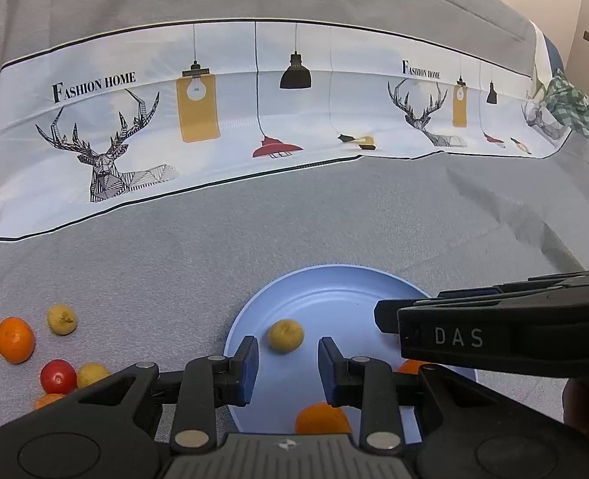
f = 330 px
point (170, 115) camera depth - 0.452 m
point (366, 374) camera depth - 0.092 m
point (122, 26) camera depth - 0.343 m
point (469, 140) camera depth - 0.687 m
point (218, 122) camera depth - 0.491 m
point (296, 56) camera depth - 0.491 m
